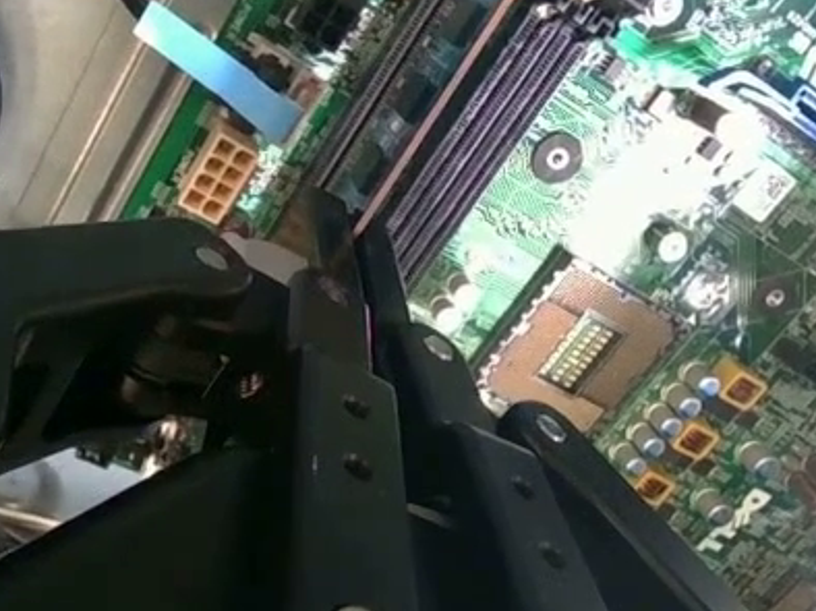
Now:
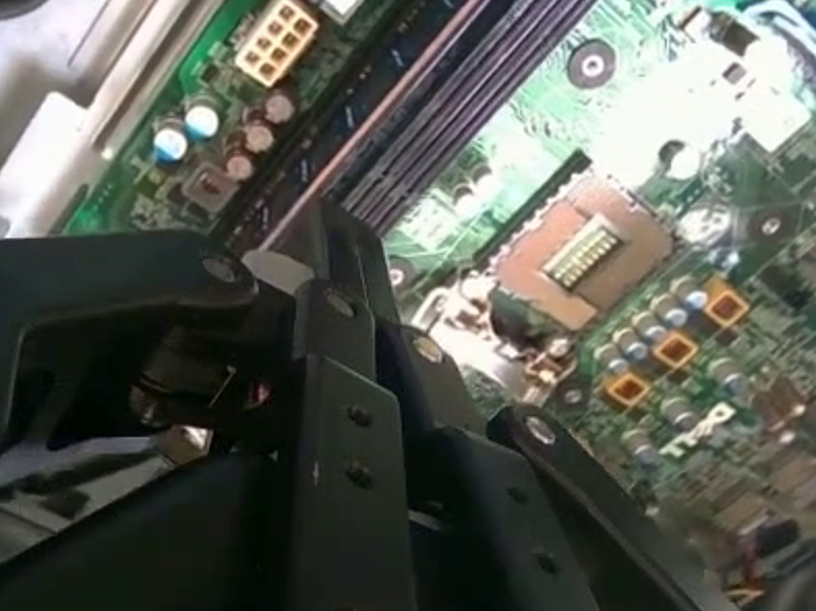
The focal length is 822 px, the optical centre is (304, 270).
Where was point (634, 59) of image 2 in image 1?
[601, 146]
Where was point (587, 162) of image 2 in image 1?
[568, 257]
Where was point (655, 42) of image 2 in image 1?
[620, 126]
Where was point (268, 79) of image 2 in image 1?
[214, 217]
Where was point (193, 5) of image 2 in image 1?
[131, 147]
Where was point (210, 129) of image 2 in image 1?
hidden
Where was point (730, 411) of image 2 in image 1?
[765, 496]
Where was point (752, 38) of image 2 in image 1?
[721, 111]
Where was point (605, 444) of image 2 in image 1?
hidden
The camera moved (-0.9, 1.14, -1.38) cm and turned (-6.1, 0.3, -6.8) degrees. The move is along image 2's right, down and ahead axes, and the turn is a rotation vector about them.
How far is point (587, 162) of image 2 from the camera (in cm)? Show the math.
In image 1: (568, 257)
Lens distortion: small
With the camera's turn undone = (568, 257) rotated by (6.1, -0.3, 6.8) degrees = (570, 201)
Parallax in y = 201 - 162 = 39 px
Pixels from centre = 201 - 270 = -69 px
Depth = (focal length × move down - pixels from centre × move ahead) / parallax = (822 × 1.14 - (-69) × (-1.38)) / 39 = (937.08 - 95.22) / 39 = 841.86 / 39 = 21.6 cm
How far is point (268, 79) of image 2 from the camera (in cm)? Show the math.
In image 1: (214, 217)
Lens distortion: small
With the camera's turn undone = (214, 217) rotated by (6.1, -0.3, 6.8) degrees = (221, 118)
Parallax in x = 221 - 268 = -47 px
Pixels from centre = 221 - 304 = -83 px
Depth = (focal length × move right - pixels from centre × move ahead) / parallax = (822 × (-0.9) - (-83) × (-1.38)) / (-47) = (-739.8 - 114.54) / (-47) = -854.34 / (-47) = 18.2 cm
